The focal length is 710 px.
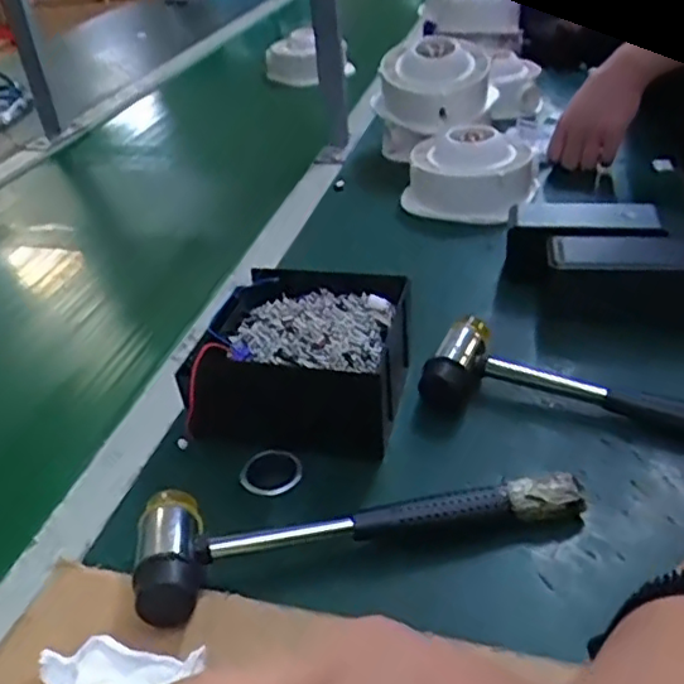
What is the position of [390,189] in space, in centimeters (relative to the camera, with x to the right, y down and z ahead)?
(5.6, -17.6, 82.6)

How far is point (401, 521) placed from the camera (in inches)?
15.79

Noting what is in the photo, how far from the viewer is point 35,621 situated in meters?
0.380

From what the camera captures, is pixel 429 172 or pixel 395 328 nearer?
pixel 395 328

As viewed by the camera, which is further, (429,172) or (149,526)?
(429,172)

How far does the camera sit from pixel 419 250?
721 millimetres

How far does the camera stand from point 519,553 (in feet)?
1.300

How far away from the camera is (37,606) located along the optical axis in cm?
39.2

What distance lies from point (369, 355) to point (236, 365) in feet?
0.286

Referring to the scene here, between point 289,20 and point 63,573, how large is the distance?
2.356 metres

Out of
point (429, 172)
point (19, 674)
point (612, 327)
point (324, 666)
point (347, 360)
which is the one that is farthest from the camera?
point (429, 172)

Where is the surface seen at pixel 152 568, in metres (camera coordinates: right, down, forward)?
(-0.098, 0.117, 0.367)

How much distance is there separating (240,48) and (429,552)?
1875mm

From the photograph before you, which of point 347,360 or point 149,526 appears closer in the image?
point 149,526

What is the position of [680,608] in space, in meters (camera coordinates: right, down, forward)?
(0.107, 0.084, 0.224)

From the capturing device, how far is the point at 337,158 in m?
0.919

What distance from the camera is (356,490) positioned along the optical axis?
0.486m

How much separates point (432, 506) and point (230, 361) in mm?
160

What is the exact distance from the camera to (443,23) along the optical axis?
1332 mm

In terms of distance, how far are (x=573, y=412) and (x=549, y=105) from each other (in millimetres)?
675

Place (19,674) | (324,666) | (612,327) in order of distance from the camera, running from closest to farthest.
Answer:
1. (324,666)
2. (19,674)
3. (612,327)

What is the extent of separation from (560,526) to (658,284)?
0.774 ft

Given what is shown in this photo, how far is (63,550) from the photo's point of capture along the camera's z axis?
424mm
